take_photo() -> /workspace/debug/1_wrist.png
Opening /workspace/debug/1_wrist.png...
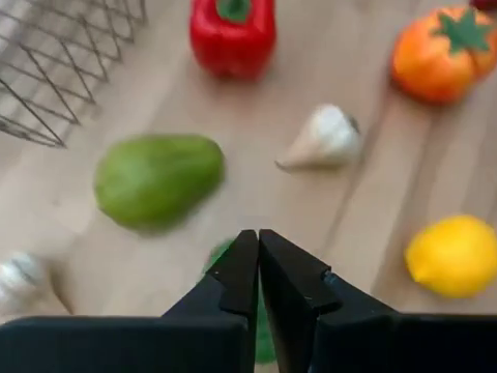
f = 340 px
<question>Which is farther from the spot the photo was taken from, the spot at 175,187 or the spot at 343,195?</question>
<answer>The spot at 343,195.</answer>
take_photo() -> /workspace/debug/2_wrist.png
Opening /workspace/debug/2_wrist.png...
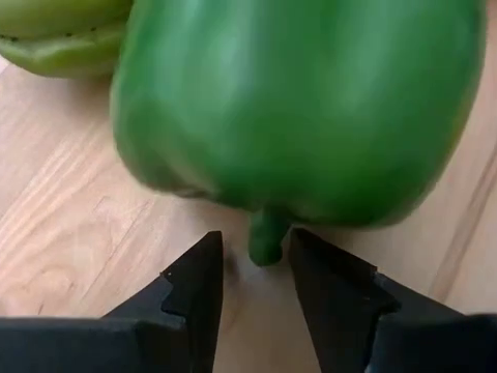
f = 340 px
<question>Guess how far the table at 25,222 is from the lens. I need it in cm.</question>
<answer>Roughly 11.8 cm.</answer>
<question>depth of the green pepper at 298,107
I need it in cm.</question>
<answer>Maybe 5.2 cm.</answer>
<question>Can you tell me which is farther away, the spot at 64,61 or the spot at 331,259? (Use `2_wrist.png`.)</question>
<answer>The farther one is the spot at 64,61.</answer>
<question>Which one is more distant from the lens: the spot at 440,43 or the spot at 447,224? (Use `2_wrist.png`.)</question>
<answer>The spot at 447,224.</answer>
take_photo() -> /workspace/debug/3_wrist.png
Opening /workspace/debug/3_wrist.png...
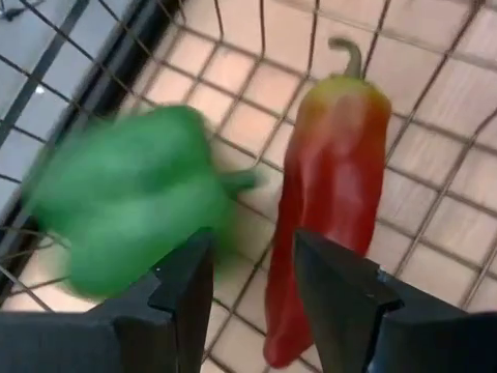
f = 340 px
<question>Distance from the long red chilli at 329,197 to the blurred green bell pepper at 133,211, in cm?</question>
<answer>They're about 7.6 cm apart.</answer>
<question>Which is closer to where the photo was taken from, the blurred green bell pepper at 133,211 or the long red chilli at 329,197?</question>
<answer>The blurred green bell pepper is nearer.</answer>
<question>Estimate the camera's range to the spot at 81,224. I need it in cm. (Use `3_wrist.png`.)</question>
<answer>11.6 cm from the camera.</answer>
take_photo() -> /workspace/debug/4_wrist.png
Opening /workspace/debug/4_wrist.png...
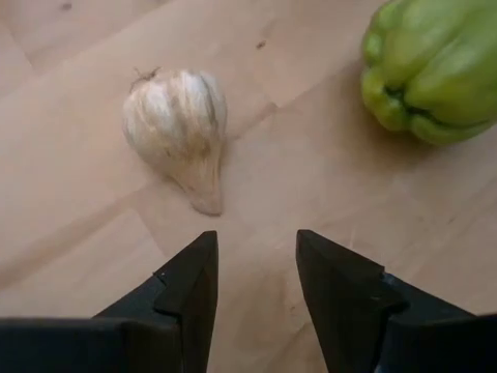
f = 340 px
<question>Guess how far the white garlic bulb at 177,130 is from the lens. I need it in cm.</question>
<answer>13.4 cm or so.</answer>
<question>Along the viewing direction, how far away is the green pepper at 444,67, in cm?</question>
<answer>Looks like 13.1 cm.</answer>
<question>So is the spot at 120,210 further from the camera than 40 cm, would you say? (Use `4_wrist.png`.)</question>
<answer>nope</answer>
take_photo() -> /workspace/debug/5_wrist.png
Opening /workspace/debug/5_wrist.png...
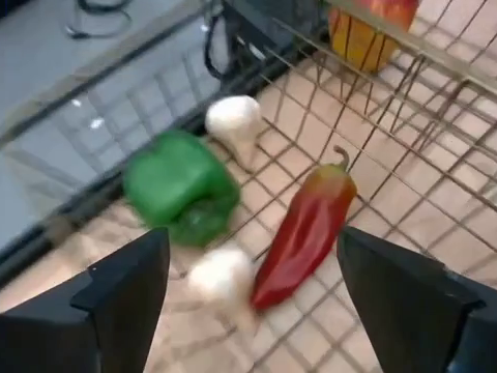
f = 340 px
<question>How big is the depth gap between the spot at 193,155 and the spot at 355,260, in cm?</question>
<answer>About 13.2 cm further away.</answer>
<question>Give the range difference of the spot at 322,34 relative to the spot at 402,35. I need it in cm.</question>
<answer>That's about 14.6 cm.</answer>
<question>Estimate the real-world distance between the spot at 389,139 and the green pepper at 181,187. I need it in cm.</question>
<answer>approx 20.3 cm</answer>
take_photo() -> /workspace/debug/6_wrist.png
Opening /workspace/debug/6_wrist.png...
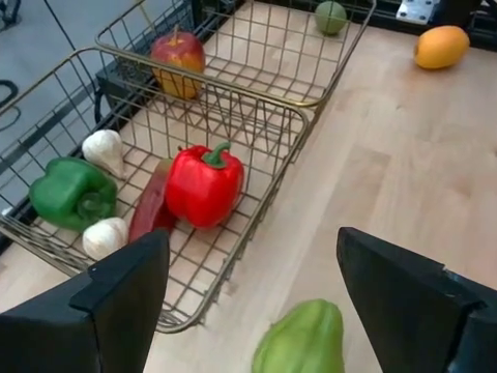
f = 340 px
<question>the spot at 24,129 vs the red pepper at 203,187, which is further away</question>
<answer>It would be the spot at 24,129.</answer>
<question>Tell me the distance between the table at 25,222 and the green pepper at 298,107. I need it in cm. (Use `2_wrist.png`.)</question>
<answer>The distance is about 11.5 cm.</answer>
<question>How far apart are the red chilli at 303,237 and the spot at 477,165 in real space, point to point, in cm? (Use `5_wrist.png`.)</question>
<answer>Just about 17.7 cm.</answer>
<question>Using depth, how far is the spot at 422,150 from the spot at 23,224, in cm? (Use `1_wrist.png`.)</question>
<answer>~35.8 cm</answer>
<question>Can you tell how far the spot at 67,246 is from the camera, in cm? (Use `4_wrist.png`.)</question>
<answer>Roughly 15.6 cm from the viewpoint.</answer>
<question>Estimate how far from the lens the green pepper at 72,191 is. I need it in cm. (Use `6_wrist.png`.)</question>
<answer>32.1 cm, roughly.</answer>
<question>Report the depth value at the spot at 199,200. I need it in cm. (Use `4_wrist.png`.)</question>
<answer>Its depth is about 15.7 cm.</answer>
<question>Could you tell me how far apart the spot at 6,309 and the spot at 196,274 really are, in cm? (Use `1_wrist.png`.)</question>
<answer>Approximately 13.8 cm.</answer>
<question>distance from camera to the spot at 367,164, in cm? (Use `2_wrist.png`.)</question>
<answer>Roughly 5.5 cm from the viewpoint.</answer>
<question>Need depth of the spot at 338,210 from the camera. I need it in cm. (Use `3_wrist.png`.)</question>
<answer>Depth: 13.6 cm.</answer>
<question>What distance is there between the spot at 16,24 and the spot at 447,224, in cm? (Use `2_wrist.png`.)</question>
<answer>About 14.4 cm, straight-line.</answer>
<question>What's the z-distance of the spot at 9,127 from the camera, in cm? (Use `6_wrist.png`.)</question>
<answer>163.5 cm from the camera.</answer>
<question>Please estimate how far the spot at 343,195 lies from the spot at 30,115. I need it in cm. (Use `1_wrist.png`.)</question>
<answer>Somewhere around 29.8 cm.</answer>
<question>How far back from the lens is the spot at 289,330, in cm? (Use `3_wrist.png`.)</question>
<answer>Depth: 13.1 cm.</answer>
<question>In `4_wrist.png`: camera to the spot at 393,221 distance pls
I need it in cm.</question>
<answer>Approximately 17.0 cm.</answer>
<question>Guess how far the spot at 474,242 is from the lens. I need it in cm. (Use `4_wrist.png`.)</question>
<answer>Around 17.0 cm.</answer>
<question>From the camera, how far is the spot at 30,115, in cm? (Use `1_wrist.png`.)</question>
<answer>Maybe 30.3 cm.</answer>
